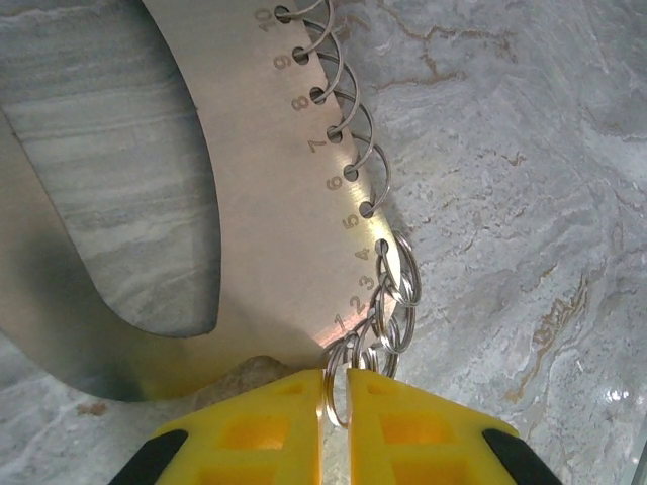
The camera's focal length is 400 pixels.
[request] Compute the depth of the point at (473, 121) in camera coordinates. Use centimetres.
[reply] 14.4 centimetres
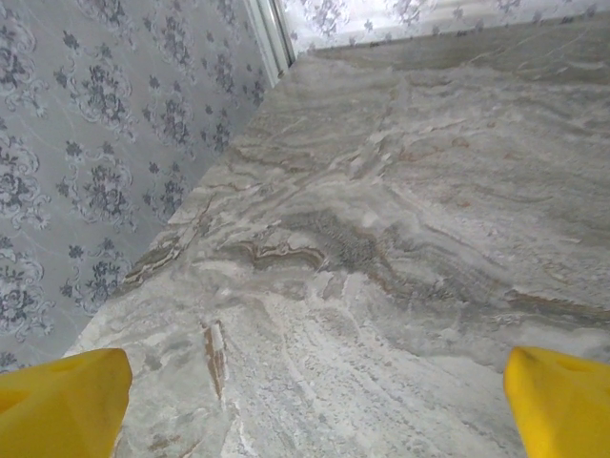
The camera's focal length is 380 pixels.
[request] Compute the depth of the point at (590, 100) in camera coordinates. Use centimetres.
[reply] 30.3 centimetres
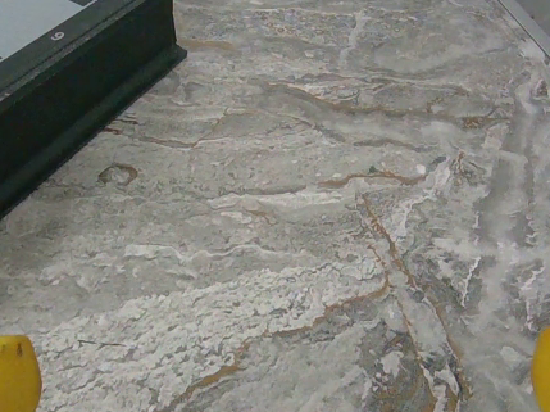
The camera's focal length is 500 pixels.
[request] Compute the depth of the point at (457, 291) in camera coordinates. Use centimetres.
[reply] 17.8 centimetres
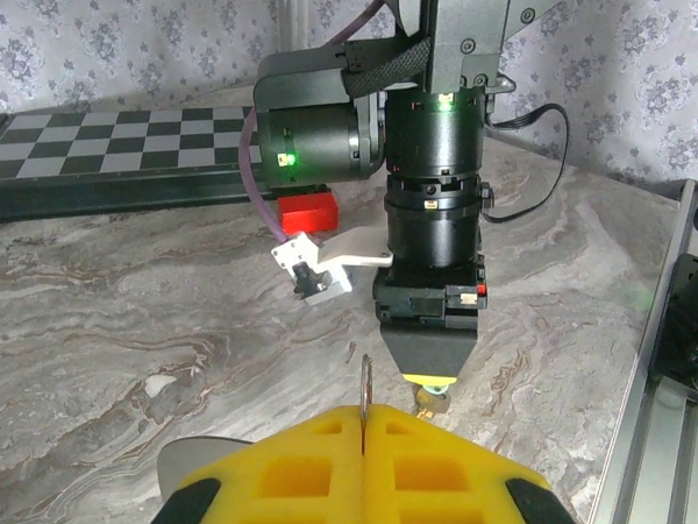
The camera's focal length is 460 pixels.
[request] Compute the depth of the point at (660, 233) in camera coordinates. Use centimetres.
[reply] 52.6 centimetres
